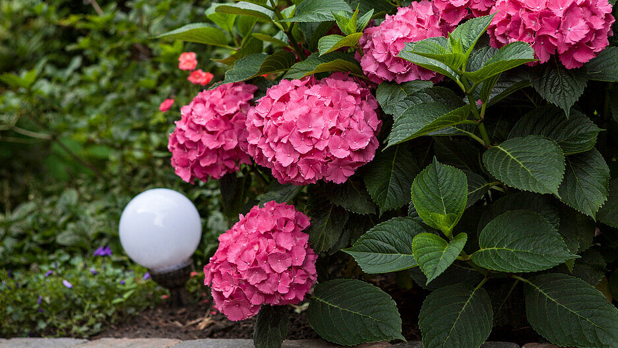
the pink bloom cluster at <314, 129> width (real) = 6.9 in
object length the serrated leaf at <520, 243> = 4.7 in
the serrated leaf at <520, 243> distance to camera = 38.5 in
